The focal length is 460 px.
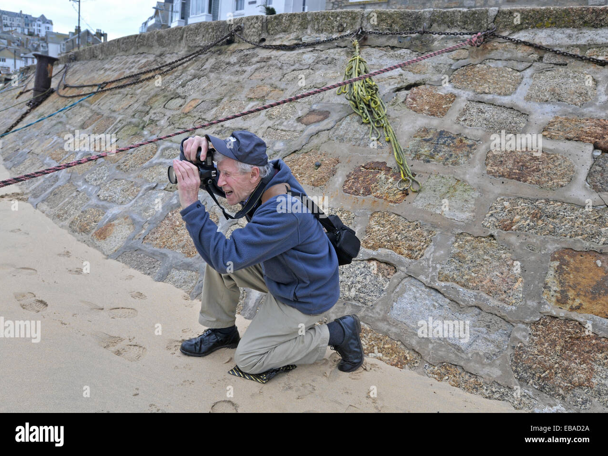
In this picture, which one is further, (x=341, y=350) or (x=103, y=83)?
(x=103, y=83)

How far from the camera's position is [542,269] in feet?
7.97

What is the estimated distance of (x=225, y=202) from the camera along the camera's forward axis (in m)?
3.47

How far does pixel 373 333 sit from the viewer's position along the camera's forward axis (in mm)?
2474

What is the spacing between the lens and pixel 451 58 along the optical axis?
12.4ft

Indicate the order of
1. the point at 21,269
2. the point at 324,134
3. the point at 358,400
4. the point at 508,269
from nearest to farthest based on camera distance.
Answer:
the point at 358,400, the point at 508,269, the point at 21,269, the point at 324,134

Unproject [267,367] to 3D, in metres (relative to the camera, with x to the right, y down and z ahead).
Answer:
(-0.17, 0.65, 2.14)

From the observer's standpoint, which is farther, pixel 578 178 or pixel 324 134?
pixel 324 134

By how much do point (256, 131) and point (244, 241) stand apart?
7.40 ft

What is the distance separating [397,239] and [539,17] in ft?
7.61

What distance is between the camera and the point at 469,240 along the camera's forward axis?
8.71ft

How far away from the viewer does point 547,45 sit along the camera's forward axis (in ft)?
11.6

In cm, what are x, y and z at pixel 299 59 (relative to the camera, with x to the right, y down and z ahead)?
(-4, -170, 465)

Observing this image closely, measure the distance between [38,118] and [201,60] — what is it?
150 inches

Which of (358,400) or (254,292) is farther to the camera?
(254,292)

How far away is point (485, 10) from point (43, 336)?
3.94 meters

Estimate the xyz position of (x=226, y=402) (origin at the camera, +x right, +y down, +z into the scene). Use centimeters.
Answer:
(-33, 74, 197)

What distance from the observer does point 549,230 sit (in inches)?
100

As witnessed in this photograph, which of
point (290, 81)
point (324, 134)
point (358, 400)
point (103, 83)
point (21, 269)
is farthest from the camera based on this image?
point (103, 83)

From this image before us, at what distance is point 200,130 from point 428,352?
3.04 m

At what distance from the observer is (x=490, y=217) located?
2.70 m

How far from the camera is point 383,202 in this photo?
2992mm

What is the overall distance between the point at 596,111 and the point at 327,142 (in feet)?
5.92
